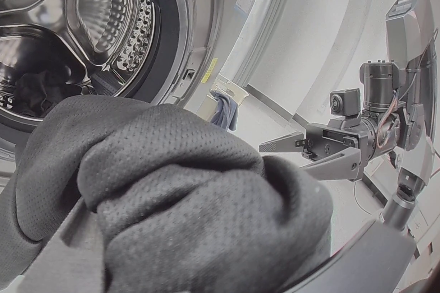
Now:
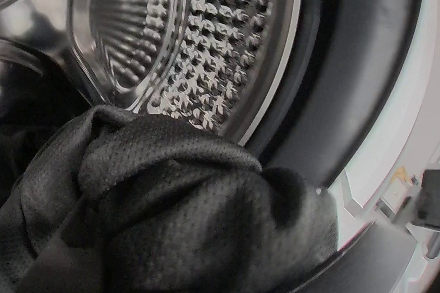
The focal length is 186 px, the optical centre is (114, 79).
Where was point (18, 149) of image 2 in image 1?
[42, 79]
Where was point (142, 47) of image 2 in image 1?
[108, 26]
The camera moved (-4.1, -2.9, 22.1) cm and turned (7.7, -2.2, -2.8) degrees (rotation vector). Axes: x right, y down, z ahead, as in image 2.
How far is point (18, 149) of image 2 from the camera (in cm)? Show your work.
Match in image 1: (42, 79)
Lens distortion: too large to triangulate
Depth ≈ 18.1 cm
